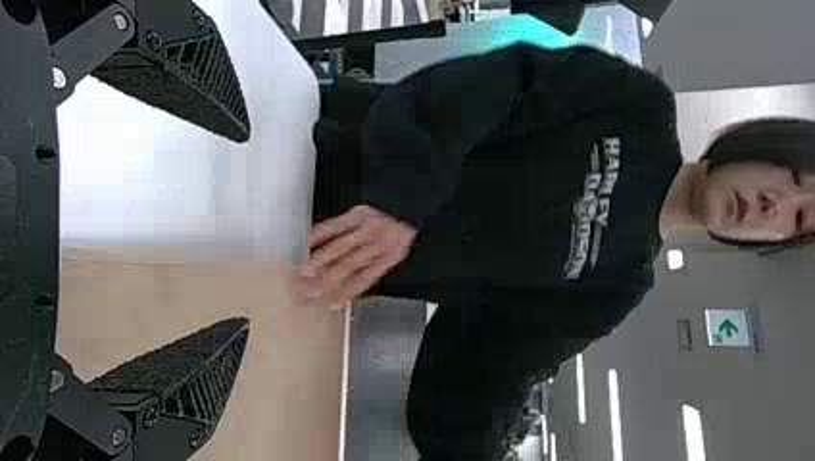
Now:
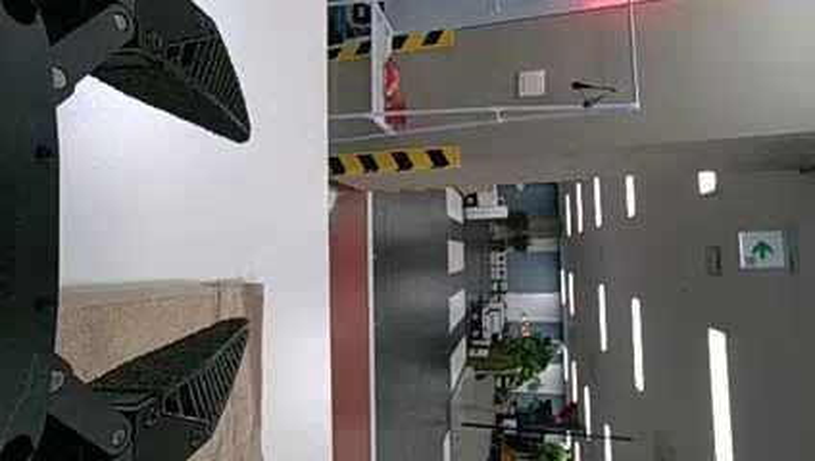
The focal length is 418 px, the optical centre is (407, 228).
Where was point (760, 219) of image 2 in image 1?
[725, 298]
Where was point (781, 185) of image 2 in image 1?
[742, 266]
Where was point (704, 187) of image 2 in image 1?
[673, 263]
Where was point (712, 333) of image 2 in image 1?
[686, 410]
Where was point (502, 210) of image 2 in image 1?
hidden
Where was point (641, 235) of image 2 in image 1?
hidden
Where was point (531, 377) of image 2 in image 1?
[509, 450]
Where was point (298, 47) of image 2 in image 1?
[292, 147]
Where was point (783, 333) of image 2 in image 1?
[753, 413]
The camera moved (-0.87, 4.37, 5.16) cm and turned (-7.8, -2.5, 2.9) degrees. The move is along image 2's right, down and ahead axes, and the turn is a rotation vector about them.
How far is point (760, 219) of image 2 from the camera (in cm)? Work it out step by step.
In image 1: (725, 298)
Lens distortion: small
With the camera's turn undone = (725, 298) rotated by (7.8, 2.5, -2.9) degrees = (753, 225)
Shift in x = 753 - 760 = -7 px, too small to triangulate
Depth by eye ≈ 284.0 cm
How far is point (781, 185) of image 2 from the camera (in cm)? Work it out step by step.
In image 1: (742, 266)
Lens distortion: small
With the camera's turn undone = (742, 266) rotated by (7.8, 2.5, -2.9) degrees = (773, 191)
Shift in x = 773 - 781 = -8 px, too small to triangulate
Depth by eye ≈ 261.2 cm
